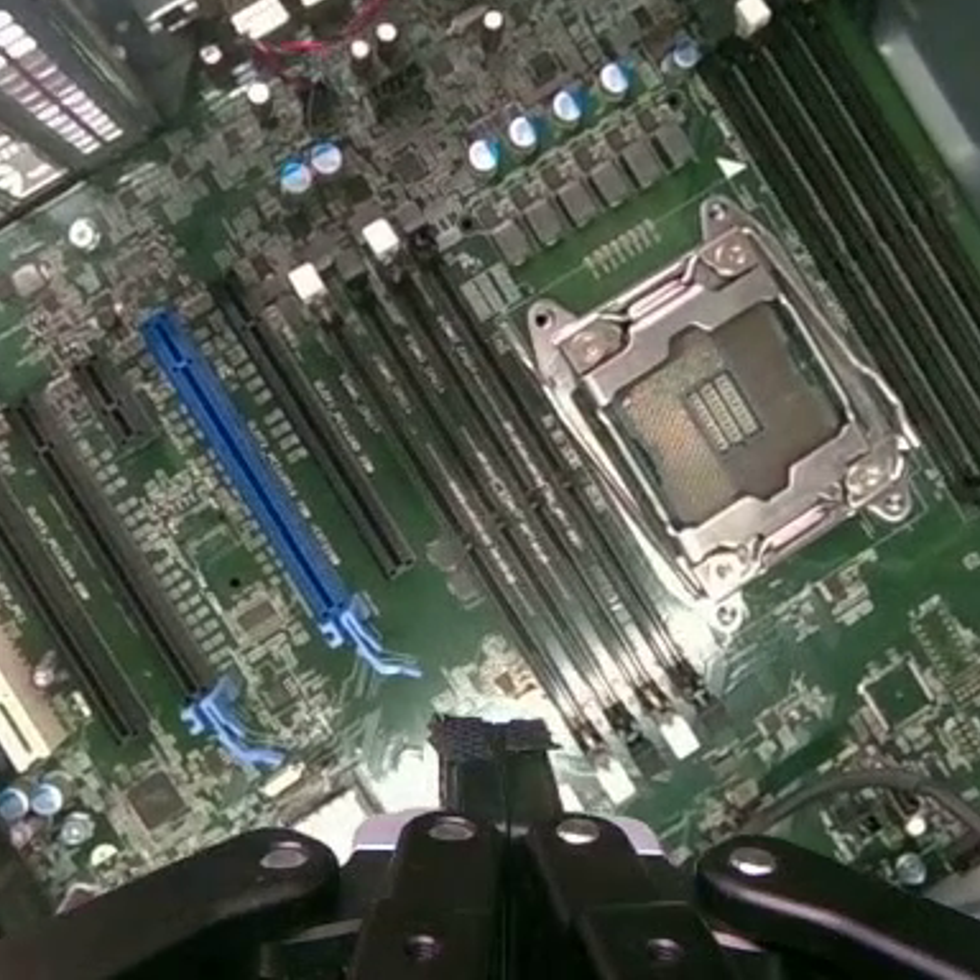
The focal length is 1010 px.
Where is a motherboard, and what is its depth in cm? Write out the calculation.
Pixel: (555, 353)
Endpoints: (5, 827), (956, 197)
Apparent size = sqrt((956 - 5)**2 + (827 - 197)**2) = 1141 px
Physical size ~ 30.6 cm
Distance from the camera = focal length * physical size / apparent size = 1010 * 30.6 / 1141 = 27.1 cm
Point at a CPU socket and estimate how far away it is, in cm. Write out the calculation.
Pixel: (736, 424)
Endpoints: (647, 281), (812, 539)
Apparent size = sqrt((812 - 647)**2 + (539 - 281)**2) = 306 px
Physical size ~ 8.3 cm
Distance from the camera = focal length * physical size / apparent size = 1010 * 8.3 / 306 = 27.4 cm
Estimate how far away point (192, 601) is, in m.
0.27
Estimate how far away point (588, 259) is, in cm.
27.2
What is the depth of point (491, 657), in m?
0.27
